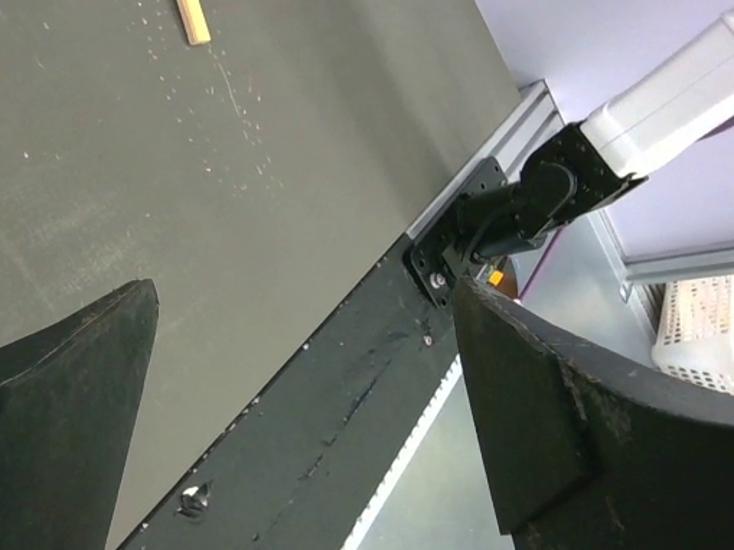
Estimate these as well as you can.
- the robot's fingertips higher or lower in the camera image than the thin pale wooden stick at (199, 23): Lower.
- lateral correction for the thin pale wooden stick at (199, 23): Left.
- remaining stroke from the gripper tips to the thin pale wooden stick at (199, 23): 25.8 centimetres.
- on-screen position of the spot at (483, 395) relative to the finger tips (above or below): Below.
